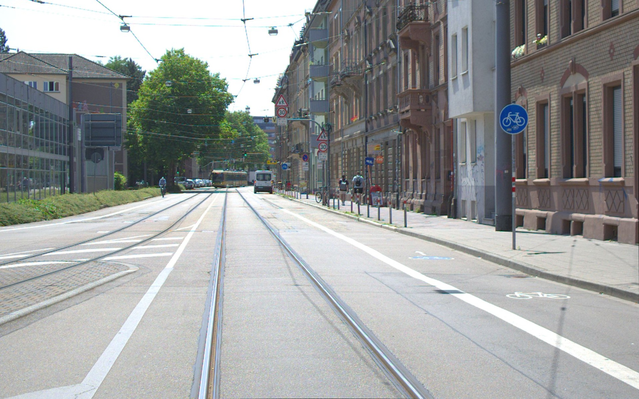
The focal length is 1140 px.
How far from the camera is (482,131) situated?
3756 centimetres

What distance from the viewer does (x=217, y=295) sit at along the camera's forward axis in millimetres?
14832

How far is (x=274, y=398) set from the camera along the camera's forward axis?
7.80 metres

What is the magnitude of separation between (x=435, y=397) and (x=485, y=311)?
16.1ft

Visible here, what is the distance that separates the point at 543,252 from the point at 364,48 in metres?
50.9

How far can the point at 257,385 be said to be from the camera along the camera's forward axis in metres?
8.31

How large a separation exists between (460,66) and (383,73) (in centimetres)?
2520

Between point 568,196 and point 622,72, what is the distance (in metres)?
4.67

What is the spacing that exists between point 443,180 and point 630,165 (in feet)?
70.4

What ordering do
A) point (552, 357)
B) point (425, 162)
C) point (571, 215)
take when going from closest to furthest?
point (552, 357), point (571, 215), point (425, 162)

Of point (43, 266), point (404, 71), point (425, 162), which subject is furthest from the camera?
point (404, 71)

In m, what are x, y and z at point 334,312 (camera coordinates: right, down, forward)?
(0.19, 1.30, 12.80)

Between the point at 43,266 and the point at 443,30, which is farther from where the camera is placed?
the point at 443,30

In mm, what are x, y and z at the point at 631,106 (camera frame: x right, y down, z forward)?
(6415, -1798, 23313)

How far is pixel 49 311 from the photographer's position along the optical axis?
503 inches

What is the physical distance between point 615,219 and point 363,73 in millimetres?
44526

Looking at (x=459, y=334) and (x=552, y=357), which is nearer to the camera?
(x=552, y=357)

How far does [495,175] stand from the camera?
35540mm

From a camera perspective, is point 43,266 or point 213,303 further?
point 43,266

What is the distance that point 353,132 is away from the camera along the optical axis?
78.6 meters

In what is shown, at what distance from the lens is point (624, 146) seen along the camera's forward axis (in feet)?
78.9

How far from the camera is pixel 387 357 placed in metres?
9.81

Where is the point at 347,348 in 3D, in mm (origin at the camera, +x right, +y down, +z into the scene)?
(266, 1347, 10102)
